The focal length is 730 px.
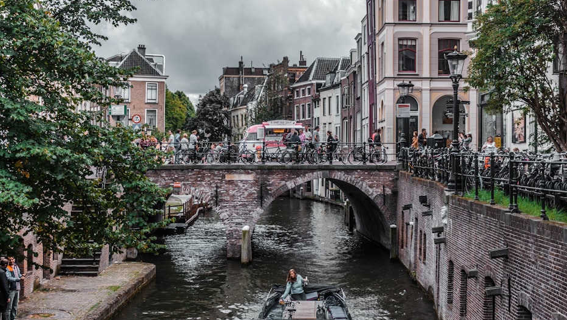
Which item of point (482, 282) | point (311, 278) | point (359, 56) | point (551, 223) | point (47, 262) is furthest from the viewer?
point (359, 56)

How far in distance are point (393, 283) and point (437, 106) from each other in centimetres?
1942

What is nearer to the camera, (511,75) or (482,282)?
(482,282)

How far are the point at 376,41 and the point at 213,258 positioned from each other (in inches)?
787

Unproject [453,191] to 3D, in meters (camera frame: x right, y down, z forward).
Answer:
(4.37, 0.80, 18.88)

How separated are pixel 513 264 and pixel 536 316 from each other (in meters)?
1.30

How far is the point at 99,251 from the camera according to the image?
22855 millimetres

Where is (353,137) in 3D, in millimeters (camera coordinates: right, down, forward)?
(5885, -1860, 61681)

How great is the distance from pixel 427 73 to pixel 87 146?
30.9 metres

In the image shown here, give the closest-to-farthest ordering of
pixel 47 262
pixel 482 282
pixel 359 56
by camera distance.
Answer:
pixel 482 282 → pixel 47 262 → pixel 359 56

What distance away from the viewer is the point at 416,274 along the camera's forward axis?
27146 mm

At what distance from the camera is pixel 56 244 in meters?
16.7

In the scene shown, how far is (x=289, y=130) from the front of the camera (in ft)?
150

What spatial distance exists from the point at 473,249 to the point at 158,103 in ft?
184

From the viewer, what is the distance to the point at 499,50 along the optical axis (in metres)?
22.1

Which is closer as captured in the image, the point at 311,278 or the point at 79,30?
the point at 79,30

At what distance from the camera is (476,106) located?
141 ft

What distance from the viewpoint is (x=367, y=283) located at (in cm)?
2801

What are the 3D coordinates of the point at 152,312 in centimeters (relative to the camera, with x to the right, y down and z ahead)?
(-413, 480, 2320)

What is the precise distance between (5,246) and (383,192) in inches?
854

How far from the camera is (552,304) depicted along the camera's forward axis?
10.8 metres

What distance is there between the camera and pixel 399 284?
27410mm

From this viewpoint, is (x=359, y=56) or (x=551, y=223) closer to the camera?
(x=551, y=223)
